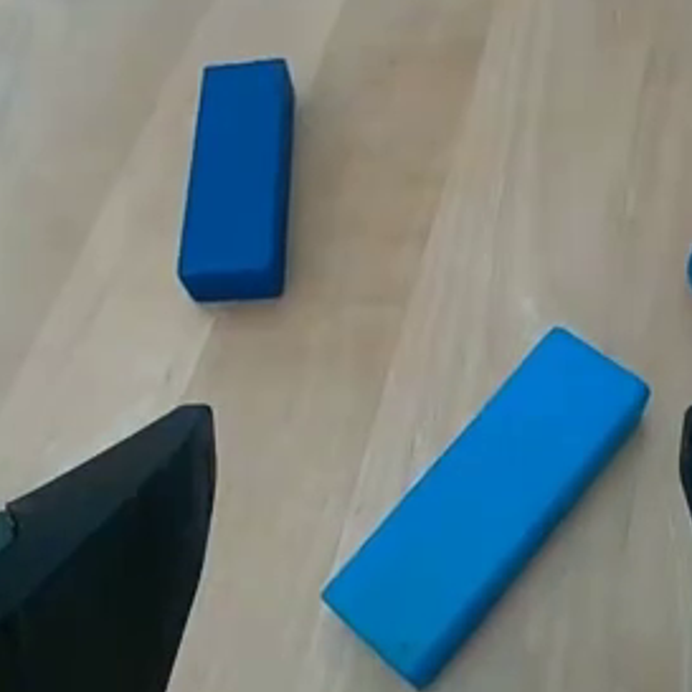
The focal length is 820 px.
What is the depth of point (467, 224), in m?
0.21
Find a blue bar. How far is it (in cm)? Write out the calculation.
Position in the image: (487, 510)
Opposite edges: (370, 645), (604, 355)
Size in the image = √((604 − 370)² + (645 − 355)²) = 373 px
Physical size ≈ 7.5 cm
Depth = focal length × physical size ÷ size in the image = 820 × 7.5 ÷ 373 = 16.5 cm
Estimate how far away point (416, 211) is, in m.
0.22
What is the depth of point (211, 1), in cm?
27.3
